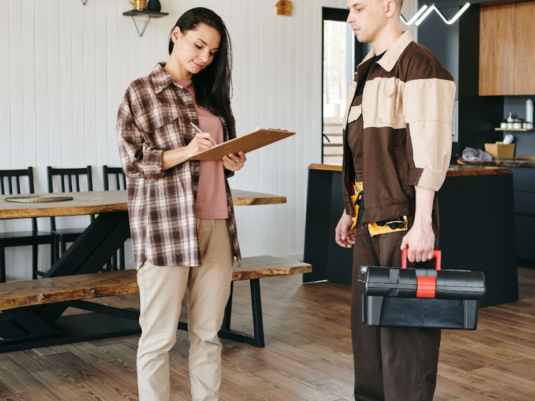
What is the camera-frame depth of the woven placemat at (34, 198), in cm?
413.7
